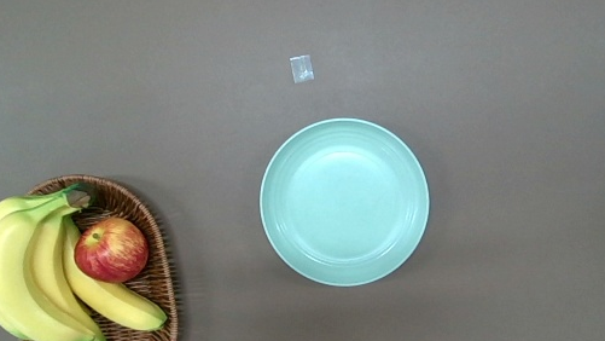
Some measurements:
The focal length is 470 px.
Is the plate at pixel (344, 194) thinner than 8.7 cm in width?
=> No.
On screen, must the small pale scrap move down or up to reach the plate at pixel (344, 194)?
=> Down.
